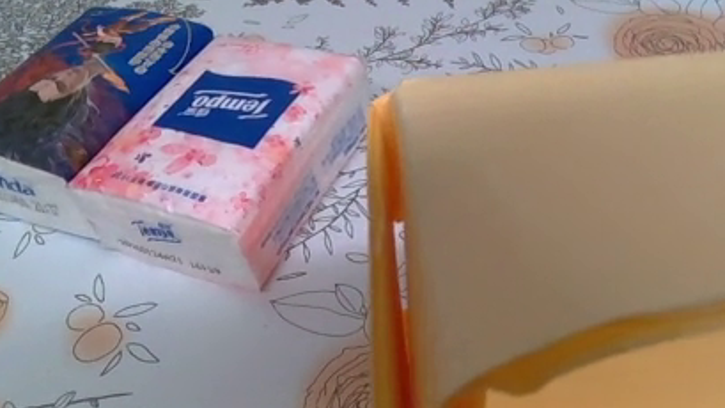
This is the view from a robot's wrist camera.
(1) Listing the pink tissue pack and the yellow-orange paper box blank by position from left to right, someone accidentally reversed the order. Which ended up last, the yellow-orange paper box blank or the pink tissue pack?
A. the yellow-orange paper box blank
B. the pink tissue pack
Solution: B
(2) In a horizontally flipped, selfie-style version of this photo, is the yellow-orange paper box blank on the left or right?
A. left
B. right
Solution: A
